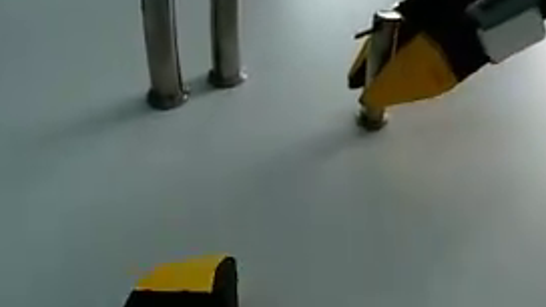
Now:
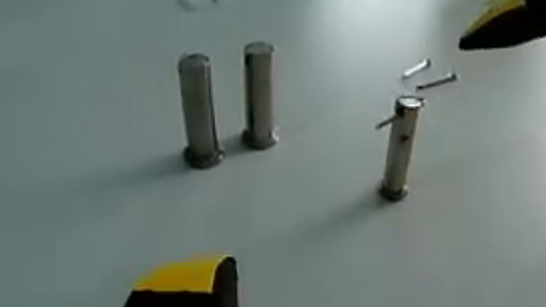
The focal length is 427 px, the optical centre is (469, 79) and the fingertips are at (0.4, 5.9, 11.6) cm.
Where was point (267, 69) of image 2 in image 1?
[234, 2]
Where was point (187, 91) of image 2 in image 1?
[150, 29]
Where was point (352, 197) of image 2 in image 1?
[328, 130]
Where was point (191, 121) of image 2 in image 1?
[155, 60]
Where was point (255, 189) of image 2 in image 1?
[224, 127]
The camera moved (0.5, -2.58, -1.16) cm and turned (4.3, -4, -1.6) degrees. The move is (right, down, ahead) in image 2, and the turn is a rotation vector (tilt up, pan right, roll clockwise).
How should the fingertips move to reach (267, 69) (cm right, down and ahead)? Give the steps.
Same point in image 1: (234, 2)
Lens distortion: too large to triangulate
Depth by eye ~ 23.2 cm
Right of the camera ~ -11.9 cm
Down from the camera ~ -0.6 cm
From the fingertips = (right, down, depth) - fingertips = (-11.9, -0.6, 23.2) - (0.4, 5.9, 11.6) = (-12.3, -6.5, 11.6) cm
Is that point where the fingertips would close? no
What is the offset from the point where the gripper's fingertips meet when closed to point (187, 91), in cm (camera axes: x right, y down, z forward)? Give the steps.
Same point in image 1: (150, 29)
Lens distortion: too large to triangulate
Depth by eye ~ 19.6 cm
Right of the camera ~ -15.5 cm
Down from the camera ~ 0.6 cm
From the fingertips = (right, down, depth) - fingertips = (-15.5, 0.6, 19.6) - (0.4, 5.9, 11.6) = (-15.9, -5.3, 8.0) cm
Is that point where the fingertips would close? no
